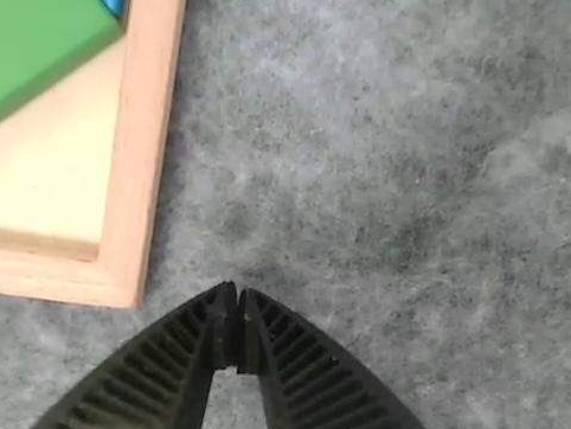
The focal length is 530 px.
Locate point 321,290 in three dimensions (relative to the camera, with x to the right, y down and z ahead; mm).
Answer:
(9, 19, 131)

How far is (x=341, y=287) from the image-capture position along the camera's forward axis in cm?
13.2

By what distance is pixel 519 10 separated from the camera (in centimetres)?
13.0

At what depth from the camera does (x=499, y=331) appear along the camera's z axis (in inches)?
5.36

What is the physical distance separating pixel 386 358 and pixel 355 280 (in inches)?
0.84

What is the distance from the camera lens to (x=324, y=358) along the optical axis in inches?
3.91

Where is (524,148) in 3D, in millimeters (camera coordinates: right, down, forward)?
(59, -16, 133)

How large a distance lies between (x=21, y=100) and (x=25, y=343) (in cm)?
5.7

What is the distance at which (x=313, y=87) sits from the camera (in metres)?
0.128

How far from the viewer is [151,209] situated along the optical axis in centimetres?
11.9

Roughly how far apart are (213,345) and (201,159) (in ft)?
0.143

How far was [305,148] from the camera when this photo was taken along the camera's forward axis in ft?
0.423

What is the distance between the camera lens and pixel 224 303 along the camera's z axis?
0.114 metres

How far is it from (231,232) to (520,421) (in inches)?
3.51

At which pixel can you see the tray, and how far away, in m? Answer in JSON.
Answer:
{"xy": [152, 111], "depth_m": 0.115}
